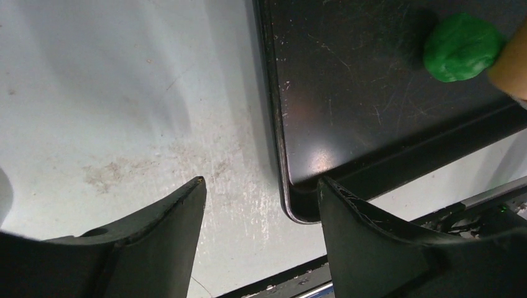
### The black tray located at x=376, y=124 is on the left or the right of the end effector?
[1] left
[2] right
2

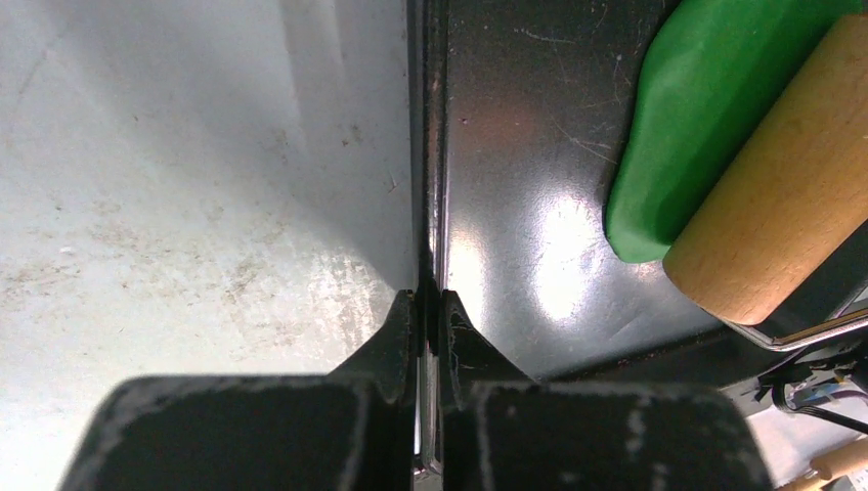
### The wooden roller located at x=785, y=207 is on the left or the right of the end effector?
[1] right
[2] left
1

